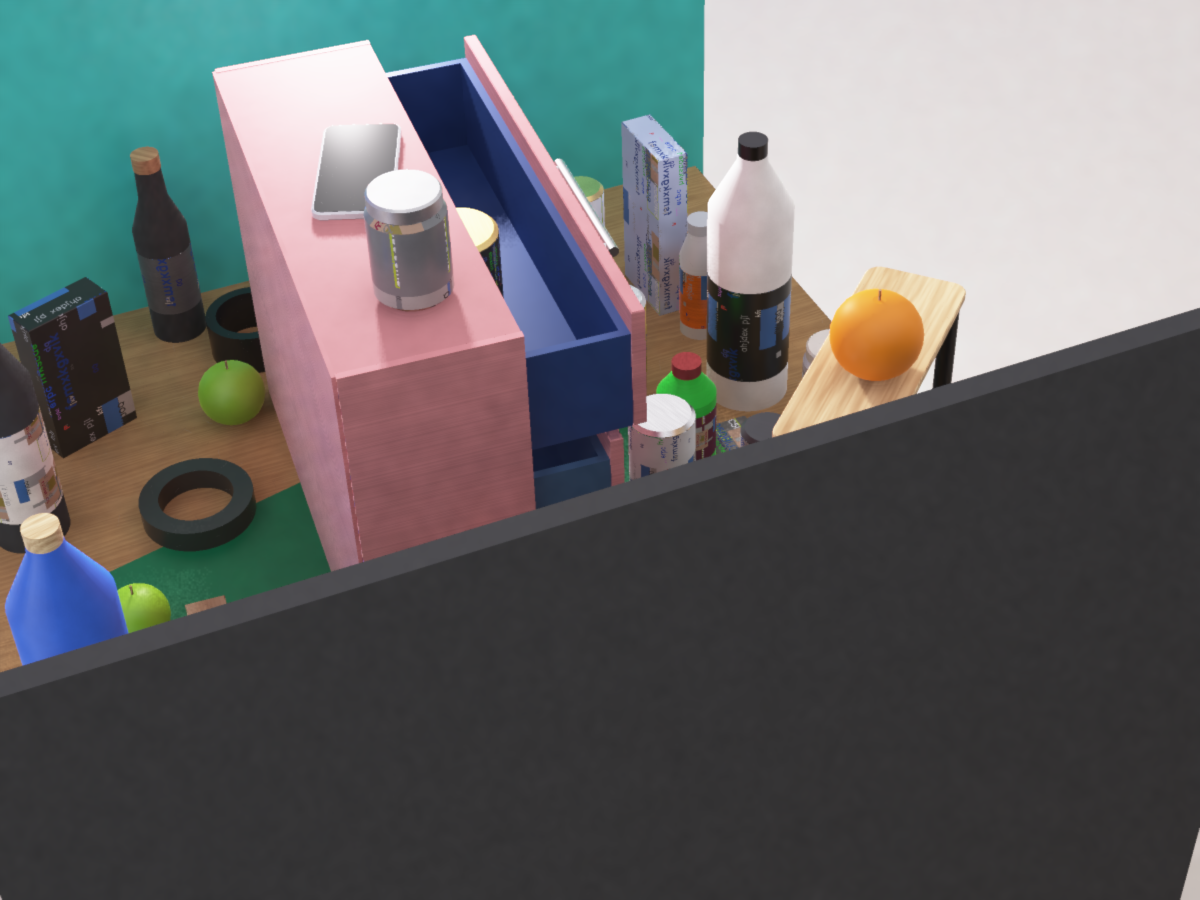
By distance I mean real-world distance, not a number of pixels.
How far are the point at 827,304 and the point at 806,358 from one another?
1.49 m

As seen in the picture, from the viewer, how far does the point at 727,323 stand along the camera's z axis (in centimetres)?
202.3

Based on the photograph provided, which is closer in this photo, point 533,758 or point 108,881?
point 108,881

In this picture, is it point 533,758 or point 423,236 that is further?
point 423,236

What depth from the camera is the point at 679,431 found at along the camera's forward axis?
1.88m

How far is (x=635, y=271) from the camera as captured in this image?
2.25 metres

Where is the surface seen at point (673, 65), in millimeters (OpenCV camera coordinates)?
(89, -466, 2358)

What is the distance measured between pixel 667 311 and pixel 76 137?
0.68 m

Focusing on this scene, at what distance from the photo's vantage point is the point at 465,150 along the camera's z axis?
1998 millimetres

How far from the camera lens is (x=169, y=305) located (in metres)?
2.18

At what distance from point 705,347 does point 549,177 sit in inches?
19.10

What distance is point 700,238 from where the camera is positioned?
2.11 metres

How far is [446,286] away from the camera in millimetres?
1571

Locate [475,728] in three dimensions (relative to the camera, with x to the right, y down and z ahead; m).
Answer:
(-0.083, 0.186, 1.302)

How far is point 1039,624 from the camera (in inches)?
58.71

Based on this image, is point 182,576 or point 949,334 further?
point 182,576

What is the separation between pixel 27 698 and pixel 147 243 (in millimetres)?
1074

